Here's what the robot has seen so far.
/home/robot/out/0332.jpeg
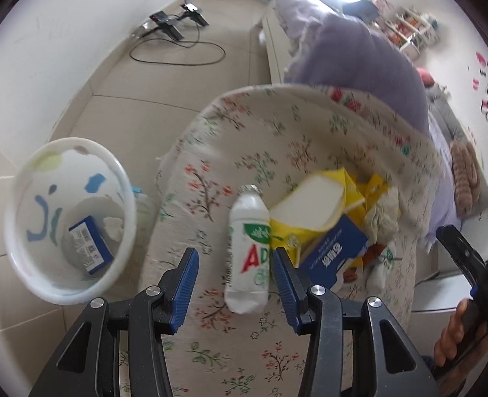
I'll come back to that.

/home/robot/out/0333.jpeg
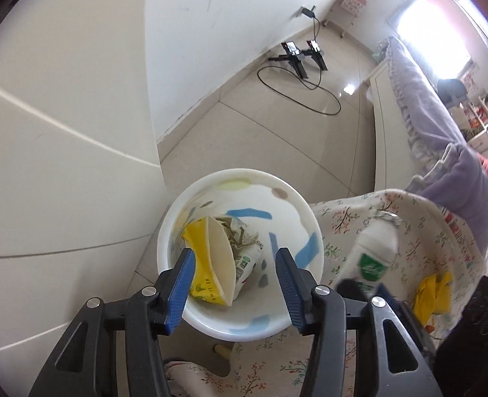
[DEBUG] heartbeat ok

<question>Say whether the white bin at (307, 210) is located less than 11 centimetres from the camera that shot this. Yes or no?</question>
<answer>No</answer>
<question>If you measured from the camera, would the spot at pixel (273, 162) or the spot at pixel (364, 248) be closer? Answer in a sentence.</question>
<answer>In the depth comparison of the spot at pixel (273, 162) and the spot at pixel (364, 248), the closer one is the spot at pixel (364, 248).</answer>
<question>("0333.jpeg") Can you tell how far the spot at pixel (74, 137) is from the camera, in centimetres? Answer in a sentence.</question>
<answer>Measured from the camera, the spot at pixel (74, 137) is 9.3 centimetres away.</answer>
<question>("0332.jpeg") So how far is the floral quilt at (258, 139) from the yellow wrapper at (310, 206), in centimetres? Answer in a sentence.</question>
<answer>The real-world distance between the floral quilt at (258, 139) and the yellow wrapper at (310, 206) is approximately 11.7 centimetres.</answer>
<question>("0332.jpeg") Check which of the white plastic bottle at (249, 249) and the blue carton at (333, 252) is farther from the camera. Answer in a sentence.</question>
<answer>Of the white plastic bottle at (249, 249) and the blue carton at (333, 252), the one with the larger depth is the blue carton.</answer>
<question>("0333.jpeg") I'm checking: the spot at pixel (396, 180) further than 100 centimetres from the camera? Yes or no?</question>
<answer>No</answer>
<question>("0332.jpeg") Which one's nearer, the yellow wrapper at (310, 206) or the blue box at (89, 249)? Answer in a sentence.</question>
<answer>For the yellow wrapper at (310, 206) versus the blue box at (89, 249), closer to the camera is the yellow wrapper.</answer>
